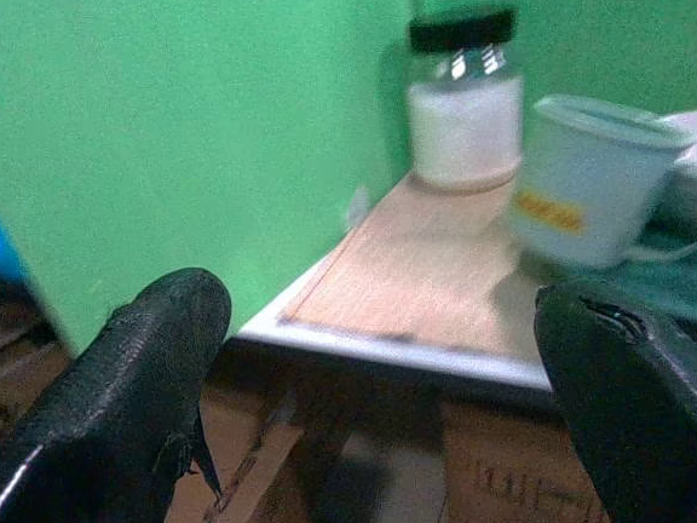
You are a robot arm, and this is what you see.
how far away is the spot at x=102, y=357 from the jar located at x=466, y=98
415 mm
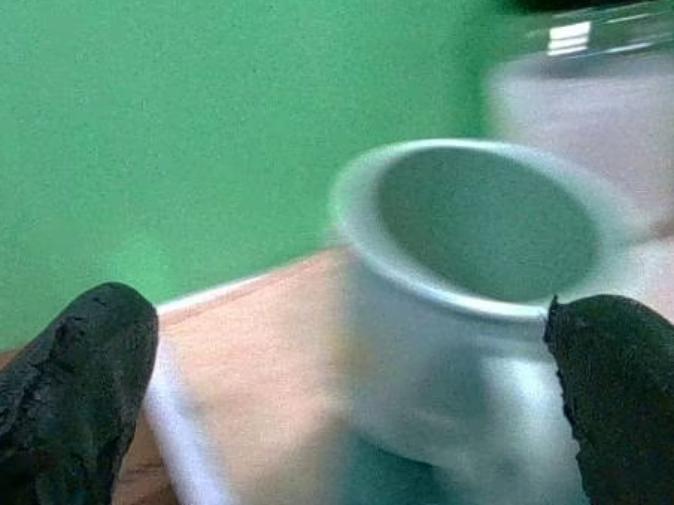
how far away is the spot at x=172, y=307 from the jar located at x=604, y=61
273 mm
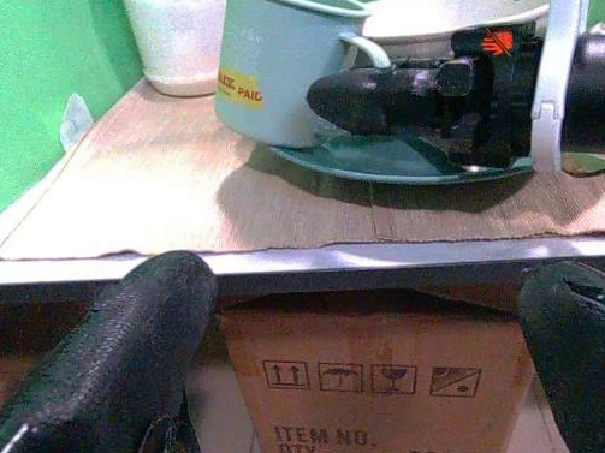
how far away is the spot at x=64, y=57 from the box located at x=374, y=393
427 mm
